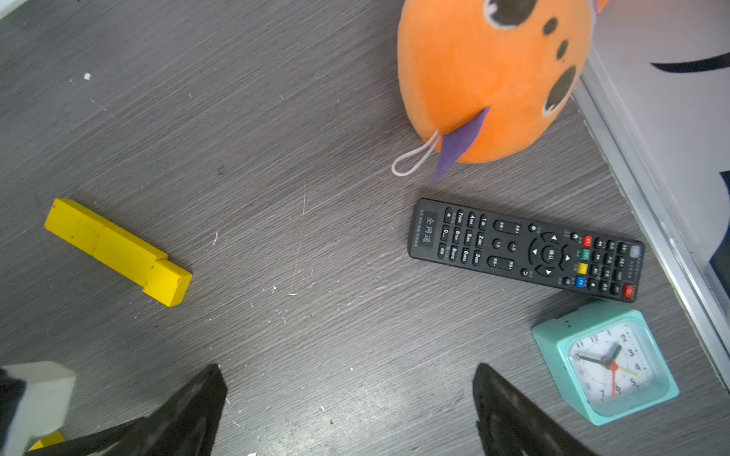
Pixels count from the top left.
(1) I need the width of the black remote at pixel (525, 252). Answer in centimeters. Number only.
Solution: 4.2
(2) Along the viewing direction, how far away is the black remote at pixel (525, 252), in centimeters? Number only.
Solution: 19.2
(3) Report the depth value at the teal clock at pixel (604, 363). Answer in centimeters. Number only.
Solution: 17.7
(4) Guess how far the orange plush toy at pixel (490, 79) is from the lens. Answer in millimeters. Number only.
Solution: 131
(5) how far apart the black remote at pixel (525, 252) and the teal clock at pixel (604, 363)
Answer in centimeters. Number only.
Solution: 8.5
